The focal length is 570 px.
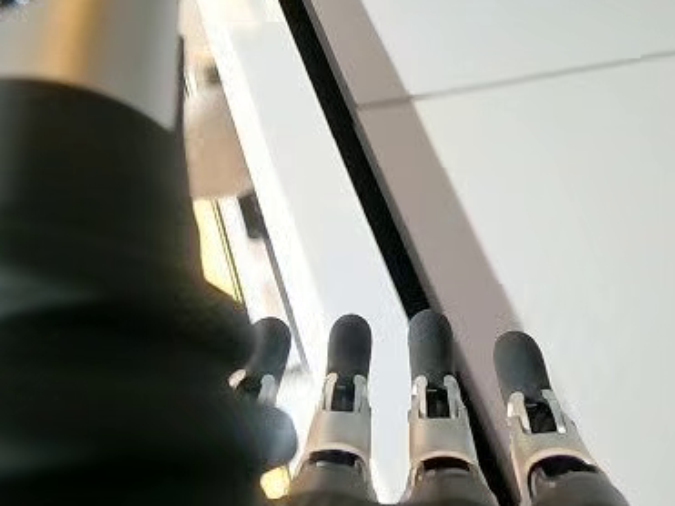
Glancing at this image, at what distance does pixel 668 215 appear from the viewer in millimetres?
368

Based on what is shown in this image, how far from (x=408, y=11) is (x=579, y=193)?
20.0cm

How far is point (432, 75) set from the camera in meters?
0.41

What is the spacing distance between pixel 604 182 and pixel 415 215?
5.46 inches

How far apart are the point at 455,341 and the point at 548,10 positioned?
314 mm

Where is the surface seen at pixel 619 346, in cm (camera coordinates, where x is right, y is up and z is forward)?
(16.1, -5.3, 32.0)

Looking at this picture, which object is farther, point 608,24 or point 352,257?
point 608,24

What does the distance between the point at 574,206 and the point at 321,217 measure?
0.17 metres

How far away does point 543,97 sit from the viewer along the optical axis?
1.352 feet

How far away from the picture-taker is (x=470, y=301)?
1.066 ft

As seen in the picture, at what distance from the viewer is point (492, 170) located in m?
0.38

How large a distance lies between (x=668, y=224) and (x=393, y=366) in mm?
218

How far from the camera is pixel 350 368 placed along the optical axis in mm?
152

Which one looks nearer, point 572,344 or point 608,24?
point 572,344

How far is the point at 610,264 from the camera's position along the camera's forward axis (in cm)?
34.6

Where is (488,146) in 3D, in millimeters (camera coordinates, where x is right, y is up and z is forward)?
(106, 74, 384)

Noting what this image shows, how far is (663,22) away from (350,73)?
0.930 ft

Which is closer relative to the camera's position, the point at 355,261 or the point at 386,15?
the point at 355,261

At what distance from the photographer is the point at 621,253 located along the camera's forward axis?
13.80 inches

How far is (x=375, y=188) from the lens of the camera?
0.36m

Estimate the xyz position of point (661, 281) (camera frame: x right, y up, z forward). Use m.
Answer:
(0.200, -0.017, 0.343)
